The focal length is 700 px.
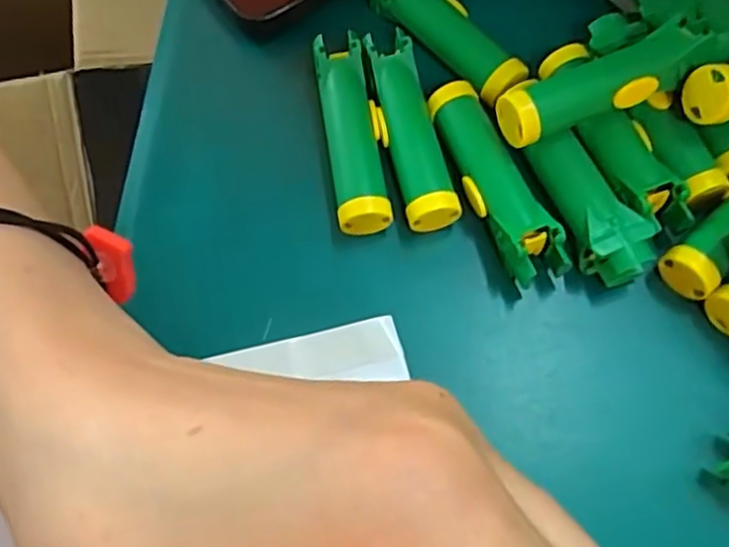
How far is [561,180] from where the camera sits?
0.829ft

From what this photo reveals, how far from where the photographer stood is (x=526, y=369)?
0.255 metres

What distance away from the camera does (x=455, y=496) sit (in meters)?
0.106

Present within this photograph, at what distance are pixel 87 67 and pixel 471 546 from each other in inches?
22.24

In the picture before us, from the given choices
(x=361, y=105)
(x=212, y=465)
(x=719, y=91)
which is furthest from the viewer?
(x=361, y=105)

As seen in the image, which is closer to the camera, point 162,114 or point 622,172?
point 622,172

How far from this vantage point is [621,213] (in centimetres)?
24.7

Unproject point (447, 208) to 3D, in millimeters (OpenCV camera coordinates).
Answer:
(29, -23, 251)

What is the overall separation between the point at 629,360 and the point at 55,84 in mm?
509

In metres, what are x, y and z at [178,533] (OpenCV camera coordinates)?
(-0.029, 0.040, 0.106)

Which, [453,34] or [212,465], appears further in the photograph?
[453,34]

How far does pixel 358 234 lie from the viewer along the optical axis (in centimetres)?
26.1

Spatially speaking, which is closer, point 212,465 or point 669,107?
point 212,465

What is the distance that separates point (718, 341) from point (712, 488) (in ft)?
0.164

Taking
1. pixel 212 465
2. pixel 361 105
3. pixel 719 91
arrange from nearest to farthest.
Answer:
pixel 212 465 → pixel 719 91 → pixel 361 105

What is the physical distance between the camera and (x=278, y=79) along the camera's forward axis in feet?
0.937

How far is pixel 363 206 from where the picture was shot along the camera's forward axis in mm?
249

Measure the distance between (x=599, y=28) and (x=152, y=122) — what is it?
0.181 meters

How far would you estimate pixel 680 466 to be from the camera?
23.8 centimetres

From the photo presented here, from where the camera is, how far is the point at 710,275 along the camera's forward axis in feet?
0.792

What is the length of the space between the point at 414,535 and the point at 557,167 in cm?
17.9

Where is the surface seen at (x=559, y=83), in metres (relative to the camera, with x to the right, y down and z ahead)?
(0.067, -0.065, 0.245)

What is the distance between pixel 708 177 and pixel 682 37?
4.9 centimetres
